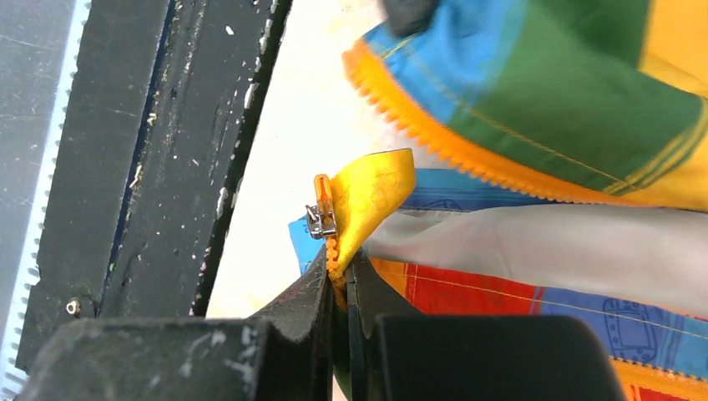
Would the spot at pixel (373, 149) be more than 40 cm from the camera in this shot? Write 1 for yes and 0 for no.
0
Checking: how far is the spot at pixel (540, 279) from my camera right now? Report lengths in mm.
roughly 158 mm
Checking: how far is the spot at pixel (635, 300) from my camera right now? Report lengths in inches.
roughly 5.8 in
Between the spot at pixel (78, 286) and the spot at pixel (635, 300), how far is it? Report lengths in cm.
roughly 30.3 cm
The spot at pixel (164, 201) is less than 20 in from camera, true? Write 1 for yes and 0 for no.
1
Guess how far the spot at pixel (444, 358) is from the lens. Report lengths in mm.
roughly 32 mm
